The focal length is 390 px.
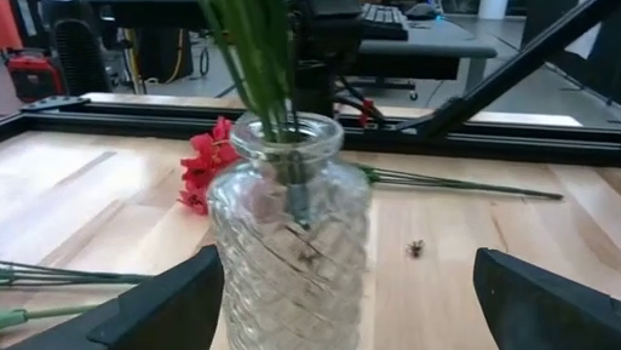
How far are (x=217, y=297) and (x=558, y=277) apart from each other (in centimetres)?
8.0

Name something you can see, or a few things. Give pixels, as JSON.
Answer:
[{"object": "cut-glass vase", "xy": [287, 265]}]

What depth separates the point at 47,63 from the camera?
3234mm

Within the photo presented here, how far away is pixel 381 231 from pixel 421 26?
0.794m

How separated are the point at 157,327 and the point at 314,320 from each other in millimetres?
71

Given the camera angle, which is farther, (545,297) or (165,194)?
(165,194)

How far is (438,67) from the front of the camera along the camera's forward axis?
28.82 inches

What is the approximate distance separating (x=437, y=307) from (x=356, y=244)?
134mm

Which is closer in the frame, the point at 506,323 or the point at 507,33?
the point at 506,323

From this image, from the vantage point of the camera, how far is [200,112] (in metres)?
0.510

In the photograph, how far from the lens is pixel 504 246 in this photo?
11.27 inches

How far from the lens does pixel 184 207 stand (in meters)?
0.334

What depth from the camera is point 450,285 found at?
0.815 feet

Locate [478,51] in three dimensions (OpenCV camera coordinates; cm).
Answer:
(30.6, -22.4, 71.8)

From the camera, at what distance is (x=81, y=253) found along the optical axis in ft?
0.909

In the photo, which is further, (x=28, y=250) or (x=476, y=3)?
(x=476, y=3)

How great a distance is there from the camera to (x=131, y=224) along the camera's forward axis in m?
0.311

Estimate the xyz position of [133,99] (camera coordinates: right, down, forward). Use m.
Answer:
(-0.265, -0.112, 0.595)
